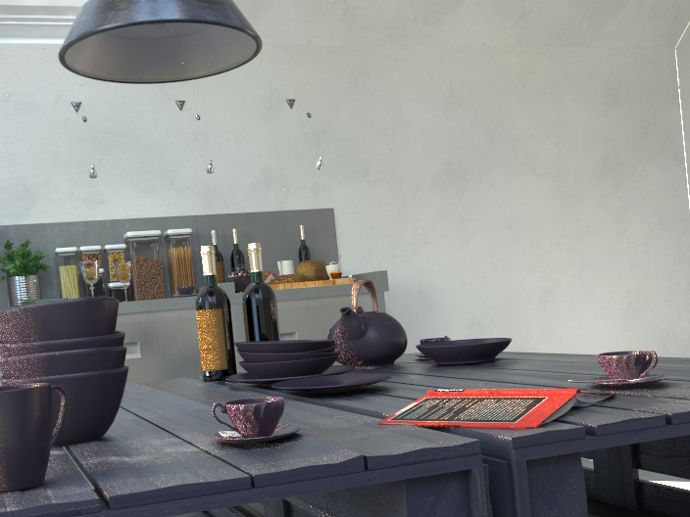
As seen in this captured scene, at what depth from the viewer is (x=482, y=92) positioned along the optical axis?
5.14 metres

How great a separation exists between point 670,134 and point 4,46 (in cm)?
398

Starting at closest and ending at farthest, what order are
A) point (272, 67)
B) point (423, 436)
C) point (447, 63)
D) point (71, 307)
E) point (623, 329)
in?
point (423, 436)
point (71, 307)
point (272, 67)
point (447, 63)
point (623, 329)

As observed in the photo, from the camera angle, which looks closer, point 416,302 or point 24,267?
point 24,267

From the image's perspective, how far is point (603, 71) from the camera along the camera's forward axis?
549cm

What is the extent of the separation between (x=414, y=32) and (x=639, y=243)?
1904mm

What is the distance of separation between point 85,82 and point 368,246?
5.60 ft

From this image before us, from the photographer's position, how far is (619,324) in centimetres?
539

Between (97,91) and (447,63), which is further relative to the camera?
(447,63)

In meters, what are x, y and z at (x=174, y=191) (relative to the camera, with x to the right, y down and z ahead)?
(-0.86, -0.34, 4.35)

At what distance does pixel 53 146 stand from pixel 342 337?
2519 mm

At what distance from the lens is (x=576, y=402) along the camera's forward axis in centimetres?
119

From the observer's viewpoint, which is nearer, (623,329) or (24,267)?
(24,267)

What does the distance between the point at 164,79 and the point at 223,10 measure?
1.26 ft

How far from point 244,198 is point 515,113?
5.73 feet

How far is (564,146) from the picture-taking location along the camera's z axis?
210 inches

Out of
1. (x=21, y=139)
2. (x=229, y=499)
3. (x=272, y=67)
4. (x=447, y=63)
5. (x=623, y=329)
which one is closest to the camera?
(x=229, y=499)

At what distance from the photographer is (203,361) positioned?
213 cm

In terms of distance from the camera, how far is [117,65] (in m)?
1.96

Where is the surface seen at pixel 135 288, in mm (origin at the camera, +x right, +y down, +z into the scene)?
(-1017, 143, 4088)

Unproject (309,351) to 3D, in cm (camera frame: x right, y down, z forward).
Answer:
(-8, 20, 185)

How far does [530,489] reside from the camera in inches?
40.3

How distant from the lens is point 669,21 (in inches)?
218
